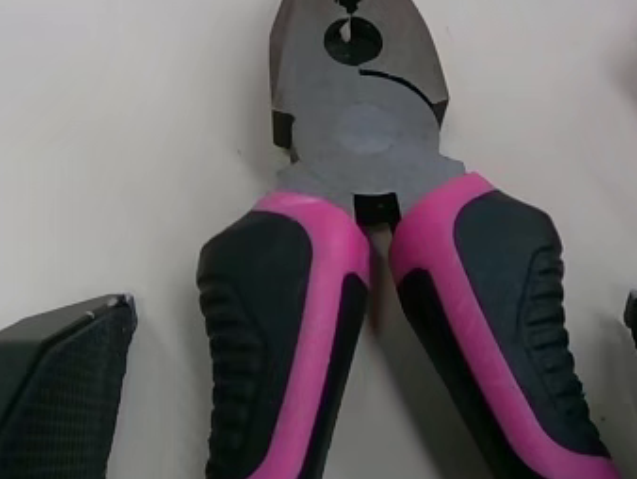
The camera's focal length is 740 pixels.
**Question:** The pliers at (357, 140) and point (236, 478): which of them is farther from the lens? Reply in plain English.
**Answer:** the pliers at (357, 140)

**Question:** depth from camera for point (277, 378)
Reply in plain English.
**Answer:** Point (277, 378) sits about 7.9 centimetres away.

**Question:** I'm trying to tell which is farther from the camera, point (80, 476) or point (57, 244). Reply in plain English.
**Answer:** The more distant is point (57, 244).

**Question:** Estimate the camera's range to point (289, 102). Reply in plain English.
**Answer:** About 10.3 centimetres.

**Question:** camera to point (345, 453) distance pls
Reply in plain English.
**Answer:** Estimated at 9.5 centimetres.

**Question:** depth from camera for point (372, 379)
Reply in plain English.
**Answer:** Roughly 10.1 centimetres.

